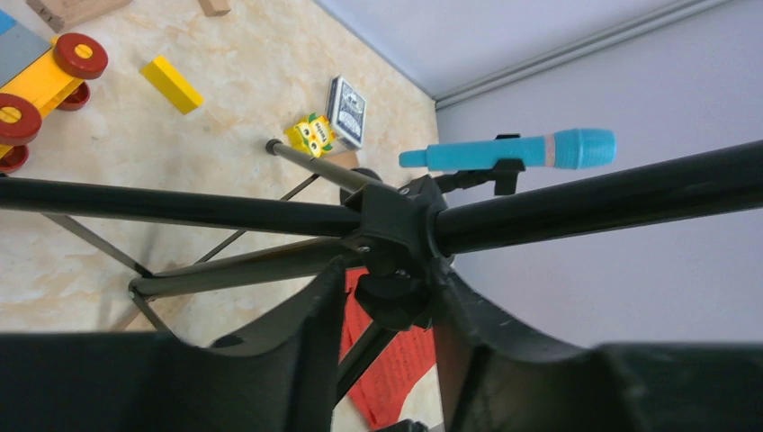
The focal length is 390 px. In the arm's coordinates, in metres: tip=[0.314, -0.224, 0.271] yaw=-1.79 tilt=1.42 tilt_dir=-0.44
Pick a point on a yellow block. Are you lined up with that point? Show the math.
Yellow block: pixel (160, 72)
Where the gripper would land, going straight down: (387, 266)
Error right in the image ≈ -0.021 m
Error up in the image ≈ 0.208 m
Image right, in the arm's axes = (cos(yaw), sin(yaw)) = (cos(-1.79), sin(-1.79)) = (-0.217, -0.976)
Image up, in the arm's axes = (-sin(yaw), cos(yaw)) = (0.976, -0.217)
Move = error right × image right + error up × image up = -0.021 × (-0.217, -0.976) + 0.208 × (0.976, -0.217) = (0.208, -0.025) m
Goal = tip + move = (0.314, -0.224) + (0.208, -0.025) = (0.522, -0.249) m
Distance to move = √(0.208² + (-0.025)²) = 0.209 m
Lined up (within 0.02 m)? 0.209 ≥ 0.02, so no
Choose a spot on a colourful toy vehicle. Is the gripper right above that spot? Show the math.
Colourful toy vehicle: pixel (46, 71)
Where the gripper would land, going straight down: (387, 266)
Error right in the image ≈ -0.089 m
Error up in the image ≈ 0.140 m
Image right, in the arm's axes = (cos(yaw), sin(yaw)) = (cos(-1.79), sin(-1.79)) = (-0.217, -0.976)
Image up, in the arm's axes = (-sin(yaw), cos(yaw)) = (0.976, -0.217)
Move = error right × image right + error up × image up = -0.089 × (-0.217, -0.976) + 0.140 × (0.976, -0.217) = (0.156, 0.056) m
Goal = tip + move = (0.314, -0.224) + (0.156, 0.056) = (0.470, -0.168) m
Distance to move = √(0.156² + 0.056²) = 0.166 m
Lined up (within 0.02 m)? 0.166 ≥ 0.02, so no
